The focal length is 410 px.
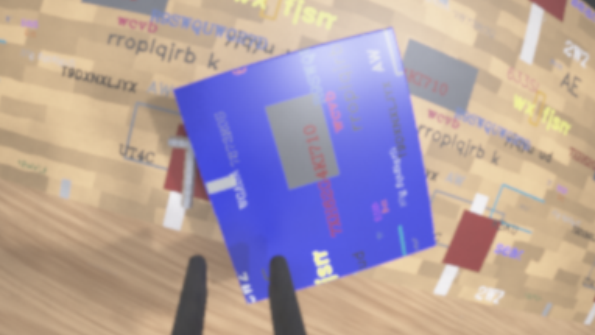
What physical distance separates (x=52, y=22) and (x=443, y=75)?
219 millimetres

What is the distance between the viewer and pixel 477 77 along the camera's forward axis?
0.23 meters

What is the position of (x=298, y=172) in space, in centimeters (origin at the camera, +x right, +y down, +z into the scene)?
(0.0, 0.2, 18.2)

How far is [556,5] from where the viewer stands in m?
0.22

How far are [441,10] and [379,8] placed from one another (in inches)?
1.50

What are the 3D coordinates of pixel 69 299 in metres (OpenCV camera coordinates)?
(-0.143, 0.083, 0.224)

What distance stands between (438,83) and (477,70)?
1.10 inches

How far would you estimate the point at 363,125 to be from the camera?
0.596 ft

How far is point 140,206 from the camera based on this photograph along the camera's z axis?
21.8cm

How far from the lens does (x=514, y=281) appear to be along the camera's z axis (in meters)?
0.26

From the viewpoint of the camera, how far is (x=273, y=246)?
189mm

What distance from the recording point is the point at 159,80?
205 millimetres

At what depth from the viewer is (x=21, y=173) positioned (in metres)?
0.20
